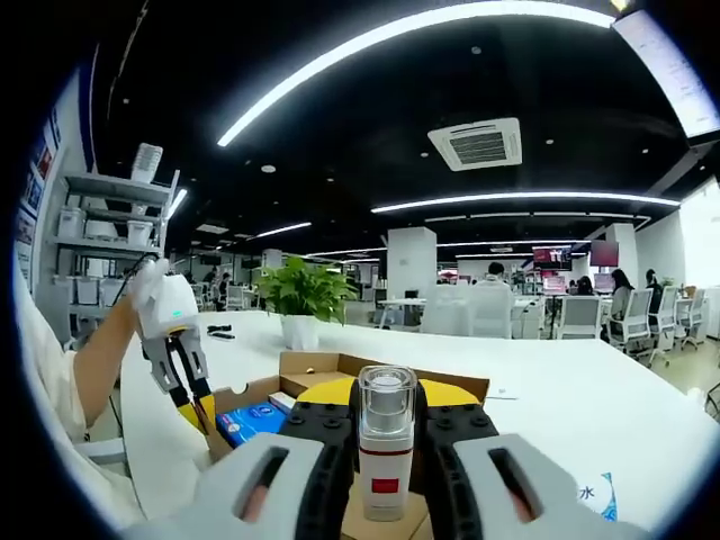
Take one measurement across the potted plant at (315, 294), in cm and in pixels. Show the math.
True size ≈ 26.5 cm
Edge pixels: (280, 313), (345, 279)
Size in pixels = √((345 - 280)² + (313 - 279)²) = 73 px
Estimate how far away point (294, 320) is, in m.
0.778
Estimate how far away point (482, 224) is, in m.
4.596
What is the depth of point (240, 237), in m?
4.919
